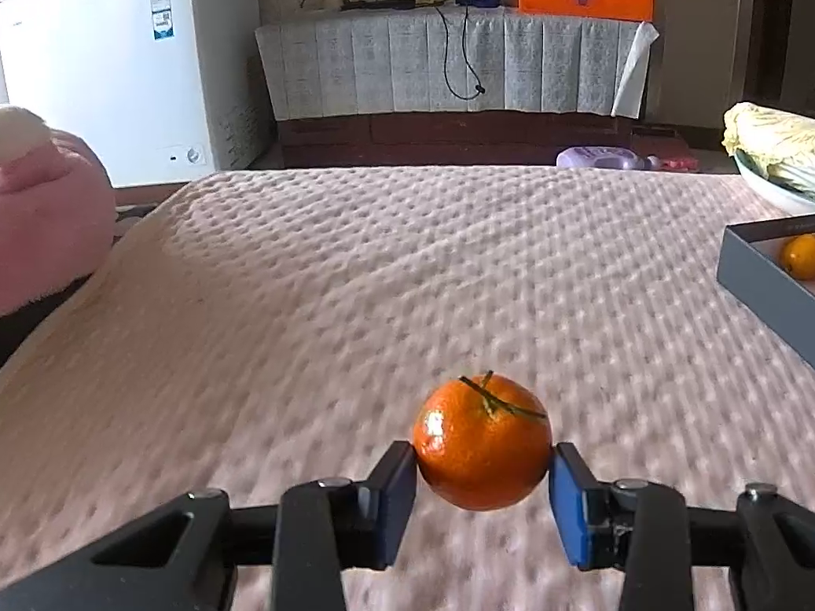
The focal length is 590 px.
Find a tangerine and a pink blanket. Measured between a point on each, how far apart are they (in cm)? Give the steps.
Tangerine: pixel (482, 441), depth: about 14.5 cm
Pink blanket: pixel (407, 267), depth: about 39.9 cm
Offset in the image plane: about 8.4 cm
Depth offset = 39.9 - 14.5 = 25.4 cm
Straight-line distance = sqrt(offset in the image plane^2 + depth offset^2) = sqrt(8.4^2 + 25.4^2) = 26.8 cm
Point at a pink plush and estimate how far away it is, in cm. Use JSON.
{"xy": [6, 204], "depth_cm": 29.3}
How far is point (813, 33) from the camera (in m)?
2.832
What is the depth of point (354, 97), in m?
1.729
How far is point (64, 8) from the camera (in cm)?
126.2
